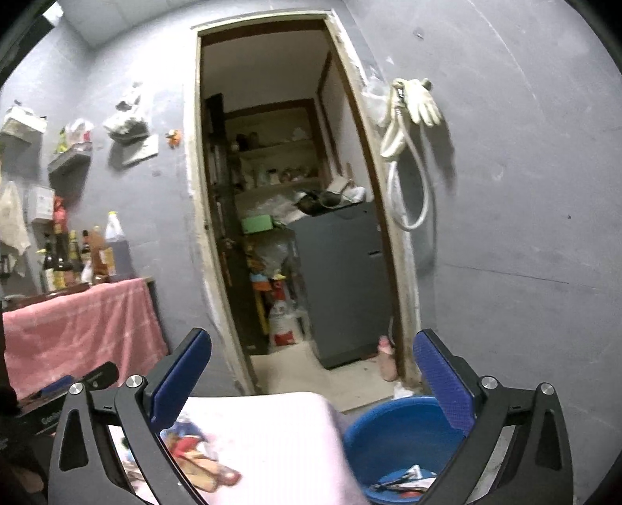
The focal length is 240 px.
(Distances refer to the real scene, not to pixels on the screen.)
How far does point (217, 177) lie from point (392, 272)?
1.314 m

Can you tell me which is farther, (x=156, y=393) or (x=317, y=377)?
(x=317, y=377)

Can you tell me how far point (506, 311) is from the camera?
0.505 metres

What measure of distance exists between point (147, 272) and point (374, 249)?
42.58 inches

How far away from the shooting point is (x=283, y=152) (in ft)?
6.888

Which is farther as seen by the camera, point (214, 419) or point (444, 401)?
point (214, 419)

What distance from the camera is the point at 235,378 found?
2.650ft

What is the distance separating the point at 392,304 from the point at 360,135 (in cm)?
75.4

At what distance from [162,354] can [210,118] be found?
167.1cm

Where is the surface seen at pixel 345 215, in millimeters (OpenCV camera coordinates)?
(178, -191, 1238)

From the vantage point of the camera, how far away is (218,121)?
155.9 cm

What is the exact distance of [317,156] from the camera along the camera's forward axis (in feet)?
6.847

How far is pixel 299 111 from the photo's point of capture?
2.075 meters

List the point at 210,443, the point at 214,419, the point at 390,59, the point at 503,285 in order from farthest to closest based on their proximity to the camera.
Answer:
the point at 390,59
the point at 503,285
the point at 214,419
the point at 210,443

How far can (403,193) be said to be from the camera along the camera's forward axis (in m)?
0.856

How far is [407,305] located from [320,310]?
18.49 inches

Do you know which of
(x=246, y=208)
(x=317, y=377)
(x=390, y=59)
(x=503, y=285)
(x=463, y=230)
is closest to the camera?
(x=503, y=285)

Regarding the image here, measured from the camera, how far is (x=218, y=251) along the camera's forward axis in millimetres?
872

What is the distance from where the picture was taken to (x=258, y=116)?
2.048 m

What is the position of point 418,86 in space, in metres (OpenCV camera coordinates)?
(0.345, -0.536, 0.591)

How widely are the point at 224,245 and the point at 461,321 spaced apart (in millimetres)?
1430

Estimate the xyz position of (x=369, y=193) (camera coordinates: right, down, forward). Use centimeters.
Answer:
(36.7, -37.4, 147.5)
